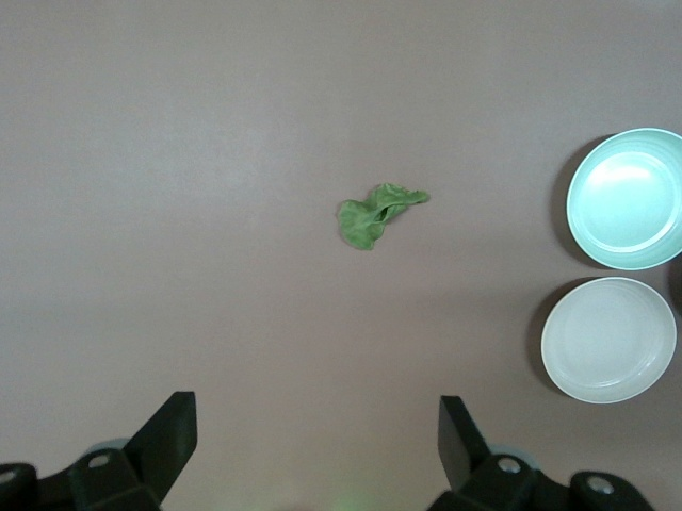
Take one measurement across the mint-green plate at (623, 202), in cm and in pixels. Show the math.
Actual size ≈ 19.3 cm
Edge pixels: (624, 132), (624, 268)
Size in pixels = 268 - 132 = 136 px
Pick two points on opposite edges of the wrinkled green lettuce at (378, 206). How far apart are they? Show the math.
Actual size ≈ 11.2 cm
Edge pixels: (343, 237), (401, 187)
Size in pixels = √((401 - 343)² + (237 - 187)²) = 77 px
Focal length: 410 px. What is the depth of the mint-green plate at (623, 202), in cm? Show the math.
Distance = focal length × actual size / size in pixels = 410 × 19.3 / 136 = 58.2 cm
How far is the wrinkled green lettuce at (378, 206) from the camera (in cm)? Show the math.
Distance = focal length × actual size / size in pixels = 410 × 11.2 / 77 = 59.6 cm
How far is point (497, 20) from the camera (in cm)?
56.7
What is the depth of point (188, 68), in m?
0.588
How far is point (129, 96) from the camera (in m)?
0.596
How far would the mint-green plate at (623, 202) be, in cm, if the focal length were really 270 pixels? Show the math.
Distance = focal length × actual size / size in pixels = 270 × 19.3 / 136 = 38.3 cm
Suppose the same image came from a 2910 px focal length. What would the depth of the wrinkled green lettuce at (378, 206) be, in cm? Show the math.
Distance = focal length × actual size / size in pixels = 2910 × 11.2 / 77 = 423.3 cm
